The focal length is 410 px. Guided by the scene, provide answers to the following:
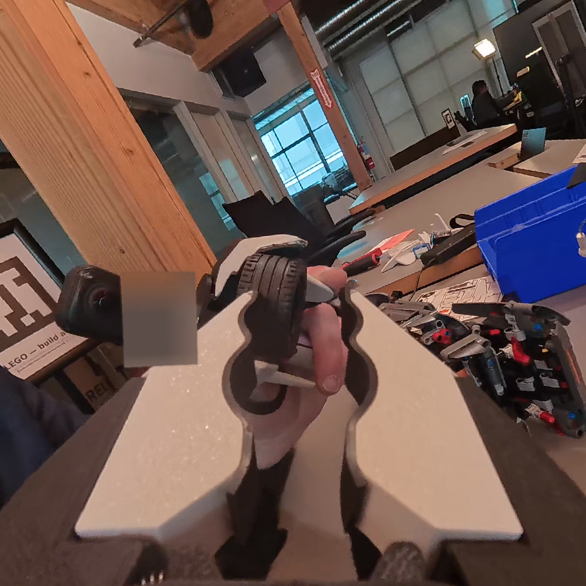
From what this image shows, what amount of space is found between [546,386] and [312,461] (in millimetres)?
255

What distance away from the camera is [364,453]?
0.072m

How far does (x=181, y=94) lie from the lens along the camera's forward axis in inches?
179.87

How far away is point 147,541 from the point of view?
5.8cm

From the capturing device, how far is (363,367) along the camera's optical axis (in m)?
0.098

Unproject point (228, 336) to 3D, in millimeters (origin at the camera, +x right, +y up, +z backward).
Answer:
(-16, -12, -106)

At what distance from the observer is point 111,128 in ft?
2.636

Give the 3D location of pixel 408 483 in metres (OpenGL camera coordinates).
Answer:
(0.020, -0.033, -0.066)

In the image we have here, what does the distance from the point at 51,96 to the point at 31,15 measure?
13.2 centimetres

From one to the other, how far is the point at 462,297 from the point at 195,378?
2.062 feet

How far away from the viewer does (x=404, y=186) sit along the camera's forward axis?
1.843 meters

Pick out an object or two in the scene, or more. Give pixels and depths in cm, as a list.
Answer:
- model [515,363]: 30.4 cm

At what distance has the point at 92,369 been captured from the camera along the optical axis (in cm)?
309.5

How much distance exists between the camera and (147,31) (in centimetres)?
394.4
